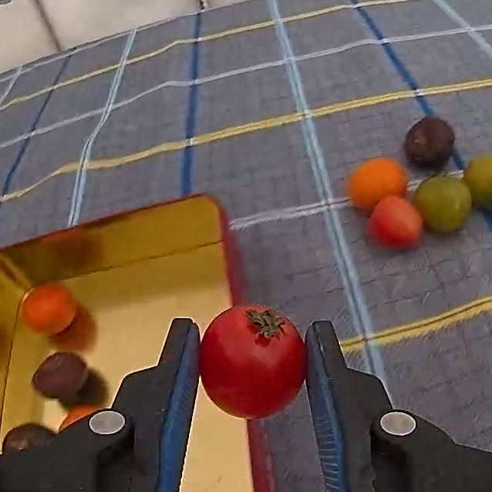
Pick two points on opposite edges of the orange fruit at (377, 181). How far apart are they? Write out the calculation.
True size ~ 4.1 cm
Edge pixels: (348, 197), (404, 168)
Apparent size = sqrt((404 - 348)**2 + (197 - 168)**2) = 63 px
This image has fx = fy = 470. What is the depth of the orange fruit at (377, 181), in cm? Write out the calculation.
Depth = focal length * true size / apparent size = 470 * 4.1 / 63 = 30.6 cm
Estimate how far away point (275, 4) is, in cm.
59.8
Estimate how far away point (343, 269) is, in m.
0.285
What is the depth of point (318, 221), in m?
0.318
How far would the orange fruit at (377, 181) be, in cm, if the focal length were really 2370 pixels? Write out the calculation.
Depth = focal length * true size / apparent size = 2370 * 4.1 / 63 = 154.2 cm
